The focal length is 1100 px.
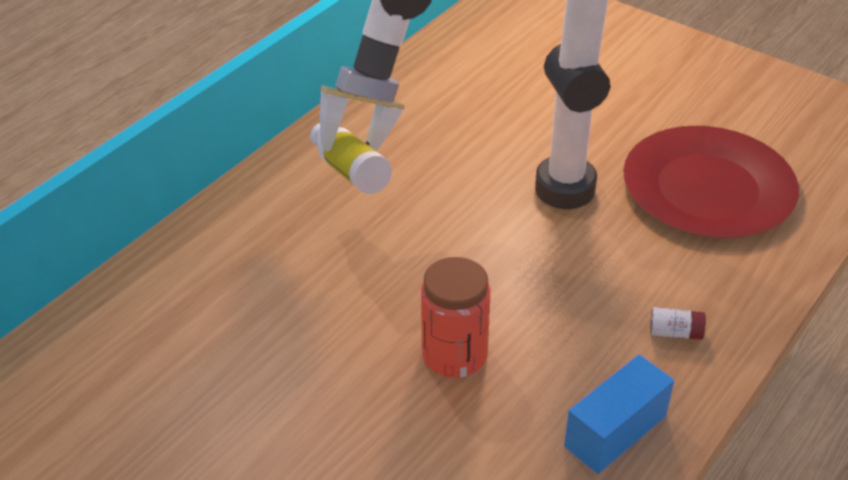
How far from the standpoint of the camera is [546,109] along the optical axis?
1641 millimetres

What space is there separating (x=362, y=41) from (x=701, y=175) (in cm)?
52.5

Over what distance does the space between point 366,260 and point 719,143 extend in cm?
53.8

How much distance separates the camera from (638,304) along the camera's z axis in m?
1.353

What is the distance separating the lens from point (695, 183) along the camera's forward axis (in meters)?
1.510

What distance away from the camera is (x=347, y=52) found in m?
1.660

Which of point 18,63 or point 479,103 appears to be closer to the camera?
point 479,103

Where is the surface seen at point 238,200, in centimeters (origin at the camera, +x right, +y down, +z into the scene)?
(-25.2, -5.4, 150.0)

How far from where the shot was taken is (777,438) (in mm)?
2158

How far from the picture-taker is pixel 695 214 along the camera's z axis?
4.805 ft

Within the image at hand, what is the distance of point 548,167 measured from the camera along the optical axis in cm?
149.0

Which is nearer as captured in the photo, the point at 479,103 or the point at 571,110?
the point at 571,110

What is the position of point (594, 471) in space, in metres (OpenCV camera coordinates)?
(0.182, 0.247, 1.178)

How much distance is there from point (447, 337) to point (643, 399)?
0.221 meters

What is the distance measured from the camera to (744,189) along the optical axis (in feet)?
4.922

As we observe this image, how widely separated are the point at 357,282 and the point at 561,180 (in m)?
0.307
